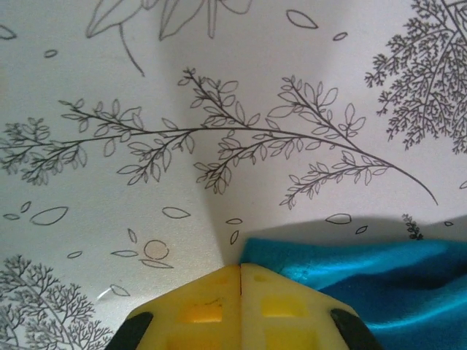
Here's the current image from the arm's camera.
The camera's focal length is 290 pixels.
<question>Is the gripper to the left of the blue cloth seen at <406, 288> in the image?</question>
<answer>Yes.</answer>
